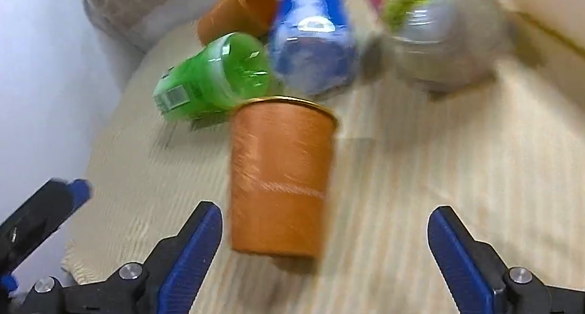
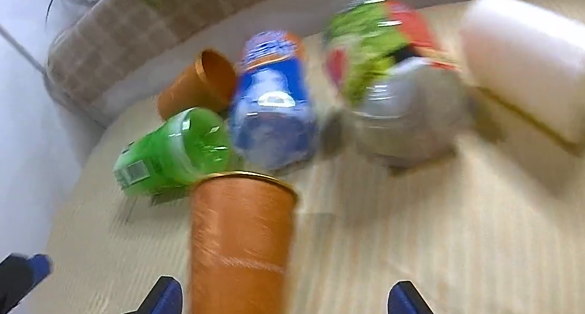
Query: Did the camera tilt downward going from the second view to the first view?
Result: yes
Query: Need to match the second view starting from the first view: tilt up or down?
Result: up
